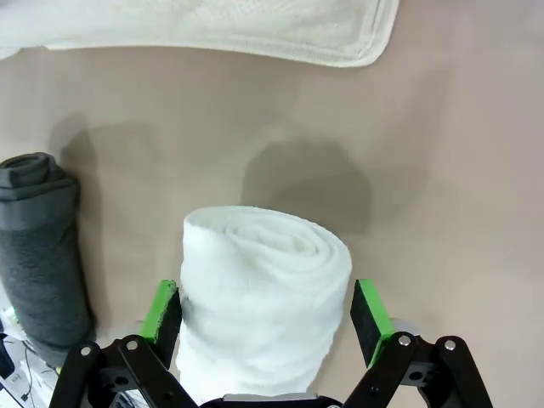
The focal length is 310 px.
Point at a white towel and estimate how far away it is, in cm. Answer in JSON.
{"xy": [265, 272], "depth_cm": 11.2}
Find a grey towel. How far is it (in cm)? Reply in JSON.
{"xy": [40, 265], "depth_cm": 18.2}
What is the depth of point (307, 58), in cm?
14.3
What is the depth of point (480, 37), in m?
0.117
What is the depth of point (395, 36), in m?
0.132
